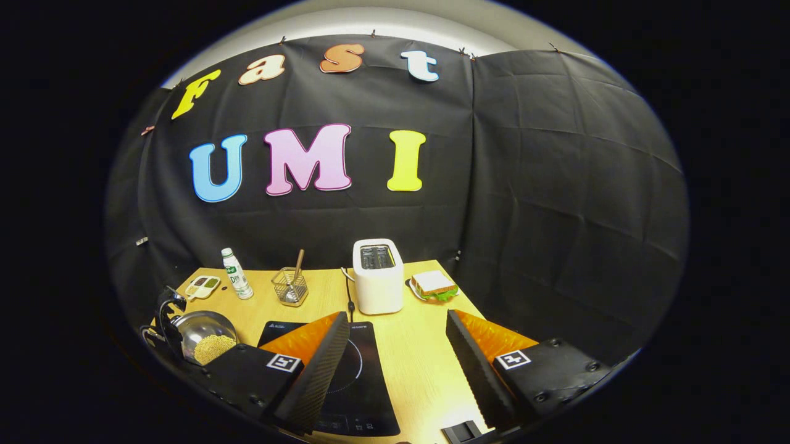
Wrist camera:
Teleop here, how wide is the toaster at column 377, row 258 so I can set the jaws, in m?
0.114 m.
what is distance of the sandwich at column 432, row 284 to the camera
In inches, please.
21.9 in.
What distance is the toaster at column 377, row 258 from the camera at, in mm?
535 mm.
